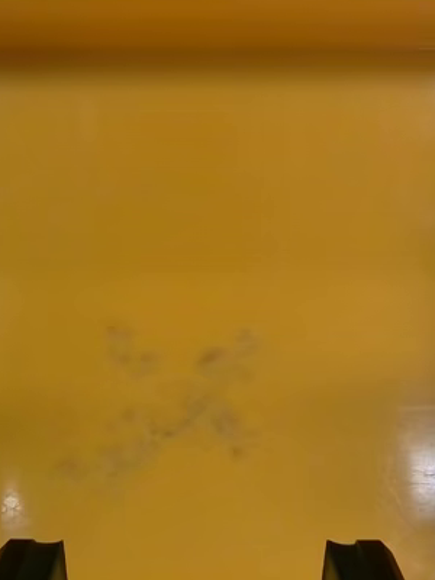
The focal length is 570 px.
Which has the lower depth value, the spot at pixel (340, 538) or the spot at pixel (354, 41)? The spot at pixel (354, 41) is the nearer one.
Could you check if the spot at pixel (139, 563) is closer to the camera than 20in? yes
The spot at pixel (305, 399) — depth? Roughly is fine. The depth is 9in.
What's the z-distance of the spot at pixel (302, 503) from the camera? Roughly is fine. It's 10in away.
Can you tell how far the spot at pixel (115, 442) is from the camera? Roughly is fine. Around 9in.
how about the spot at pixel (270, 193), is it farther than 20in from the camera no
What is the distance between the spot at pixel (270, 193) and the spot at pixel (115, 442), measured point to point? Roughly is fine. About 5in apart.
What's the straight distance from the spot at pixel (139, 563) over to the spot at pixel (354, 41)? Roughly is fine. 9in
